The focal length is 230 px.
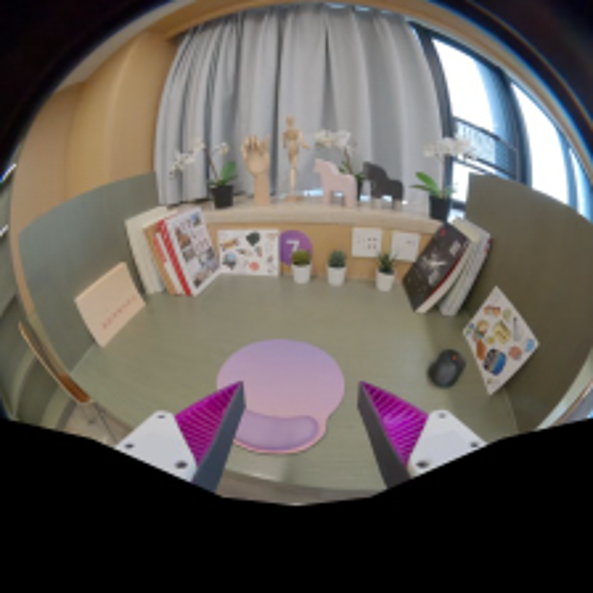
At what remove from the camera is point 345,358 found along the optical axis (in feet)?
1.443

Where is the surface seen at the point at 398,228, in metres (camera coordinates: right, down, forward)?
(0.300, -0.197, 0.620)

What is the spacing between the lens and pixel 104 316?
466 millimetres

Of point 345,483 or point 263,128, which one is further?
point 263,128

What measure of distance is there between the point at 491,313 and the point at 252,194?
998 mm

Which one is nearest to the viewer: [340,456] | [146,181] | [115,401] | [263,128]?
[340,456]

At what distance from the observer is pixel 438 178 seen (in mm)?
795

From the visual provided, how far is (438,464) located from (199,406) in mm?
122

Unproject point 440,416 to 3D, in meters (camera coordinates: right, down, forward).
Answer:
(0.072, 0.061, 0.087)

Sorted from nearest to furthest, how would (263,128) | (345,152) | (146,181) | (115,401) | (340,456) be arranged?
(340,456) < (115,401) < (146,181) < (345,152) < (263,128)

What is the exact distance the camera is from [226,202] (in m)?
0.738

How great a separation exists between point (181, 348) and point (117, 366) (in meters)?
0.179

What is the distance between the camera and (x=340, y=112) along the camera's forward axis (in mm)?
768

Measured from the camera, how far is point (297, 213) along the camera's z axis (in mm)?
656

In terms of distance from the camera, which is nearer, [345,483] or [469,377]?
[345,483]

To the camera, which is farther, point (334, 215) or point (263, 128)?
point (263, 128)

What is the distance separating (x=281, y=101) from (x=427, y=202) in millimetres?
799

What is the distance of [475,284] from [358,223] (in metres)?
0.386

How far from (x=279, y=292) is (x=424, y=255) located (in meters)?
0.451

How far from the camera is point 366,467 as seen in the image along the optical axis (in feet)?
0.813

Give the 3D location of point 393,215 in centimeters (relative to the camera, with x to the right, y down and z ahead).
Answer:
(28.2, -23.5, 61.2)

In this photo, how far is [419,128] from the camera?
71.9cm

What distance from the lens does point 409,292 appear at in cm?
62.2
